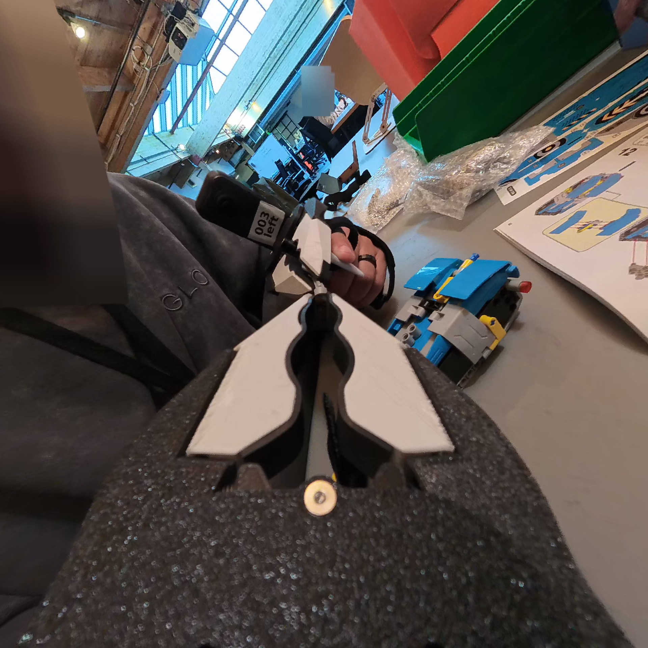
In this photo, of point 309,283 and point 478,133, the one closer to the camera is point 309,283.
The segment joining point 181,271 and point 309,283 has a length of 232 mm.
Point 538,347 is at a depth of 181 mm.
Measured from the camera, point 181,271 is 326 mm away.
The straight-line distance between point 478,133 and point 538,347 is 363 mm.
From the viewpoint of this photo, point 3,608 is 163 mm away.
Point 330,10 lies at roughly 4807 mm from the camera.
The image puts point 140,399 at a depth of 254 mm.
